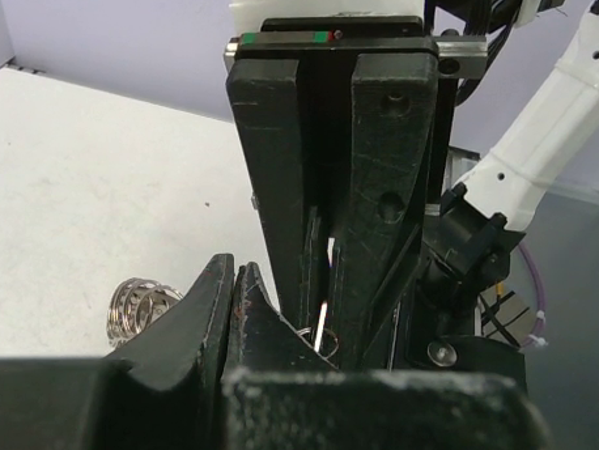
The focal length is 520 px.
Identify whichever of point (302, 212) and point (171, 93) lies farther from the camera.
Point (171, 93).
Identify whichever of point (509, 237) and point (557, 268) lies farther from the camera.
Point (557, 268).
Identify whichever of point (406, 0) and point (54, 343) lies farther from the camera.
Point (54, 343).
Does point (378, 203) fall at a range of less than 37cm from the camera?
Yep.
